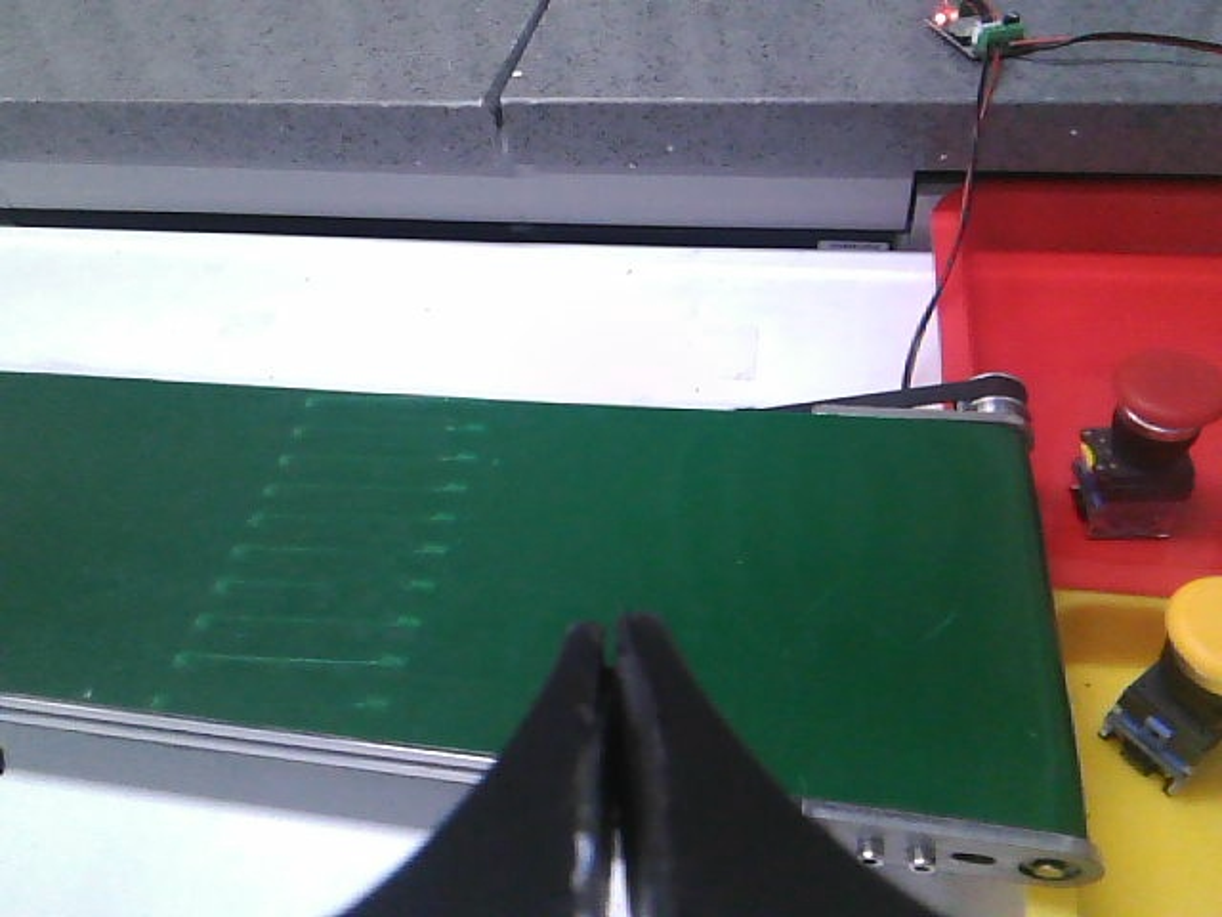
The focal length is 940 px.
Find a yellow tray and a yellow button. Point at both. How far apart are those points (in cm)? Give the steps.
Yellow tray: pixel (1159, 841), depth ≈ 30.9 cm
Yellow button: pixel (1194, 612), depth ≈ 28.1 cm
Difference in the image plane ≈ 8.0 cm
Depth difference = 30.9 - 28.1 = 2.8 cm
Total distance = √(difference in the image plane² + depth difference²) = √(8.0² + 2.8²) = 8.5 cm
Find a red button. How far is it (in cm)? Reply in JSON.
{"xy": [1173, 390], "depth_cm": 33.7}
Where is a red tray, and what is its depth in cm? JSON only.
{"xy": [1079, 276], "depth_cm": 49.3}
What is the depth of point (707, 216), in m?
0.548
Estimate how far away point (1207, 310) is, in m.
0.467
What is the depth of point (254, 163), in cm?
56.0
